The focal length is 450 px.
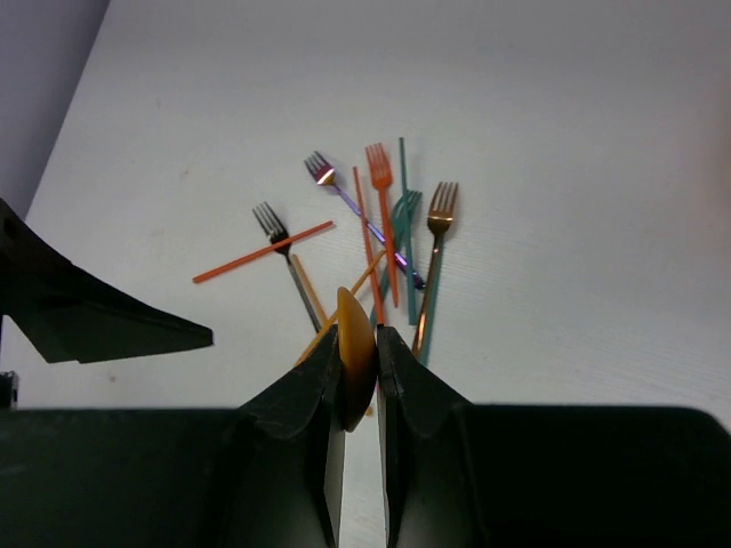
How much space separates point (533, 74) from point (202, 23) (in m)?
0.473

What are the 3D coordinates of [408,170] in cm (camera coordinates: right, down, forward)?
(4.9, -10.5, 46.8)

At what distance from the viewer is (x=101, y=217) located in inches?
24.36

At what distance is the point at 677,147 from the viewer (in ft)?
1.250

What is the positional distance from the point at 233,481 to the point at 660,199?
1.435 ft

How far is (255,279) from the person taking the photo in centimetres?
50.4

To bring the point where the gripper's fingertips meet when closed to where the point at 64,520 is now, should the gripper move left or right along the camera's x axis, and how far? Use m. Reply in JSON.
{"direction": "left", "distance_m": 0.020}

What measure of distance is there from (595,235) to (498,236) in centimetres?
8.2

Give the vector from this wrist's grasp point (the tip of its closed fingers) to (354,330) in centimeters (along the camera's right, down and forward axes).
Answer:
(-0.2, -0.5, -2.4)

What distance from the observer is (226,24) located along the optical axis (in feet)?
2.033

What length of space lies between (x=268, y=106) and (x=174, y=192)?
0.541 feet

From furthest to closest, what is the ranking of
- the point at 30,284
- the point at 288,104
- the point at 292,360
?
the point at 288,104 > the point at 292,360 > the point at 30,284

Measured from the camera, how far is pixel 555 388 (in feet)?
1.227

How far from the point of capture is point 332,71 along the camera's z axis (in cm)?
53.3

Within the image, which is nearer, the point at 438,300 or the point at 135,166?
the point at 438,300

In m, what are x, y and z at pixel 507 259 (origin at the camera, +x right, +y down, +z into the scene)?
(0.134, -0.011, 0.412)

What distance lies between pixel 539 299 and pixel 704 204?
5.93 inches

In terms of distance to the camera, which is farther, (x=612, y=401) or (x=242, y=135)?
(x=242, y=135)

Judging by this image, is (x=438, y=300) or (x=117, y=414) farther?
(x=438, y=300)

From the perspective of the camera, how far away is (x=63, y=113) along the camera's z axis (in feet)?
2.430

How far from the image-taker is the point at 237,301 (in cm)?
50.7

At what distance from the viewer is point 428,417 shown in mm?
74

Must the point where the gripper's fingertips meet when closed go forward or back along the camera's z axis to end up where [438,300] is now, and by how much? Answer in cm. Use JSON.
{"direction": "forward", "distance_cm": 27.7}

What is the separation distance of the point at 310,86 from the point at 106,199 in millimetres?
329

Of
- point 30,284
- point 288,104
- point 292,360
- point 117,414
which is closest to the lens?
point 117,414

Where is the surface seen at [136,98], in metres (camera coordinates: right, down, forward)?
(-0.329, -0.254, 0.652)

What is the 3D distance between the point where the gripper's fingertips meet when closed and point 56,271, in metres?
0.121
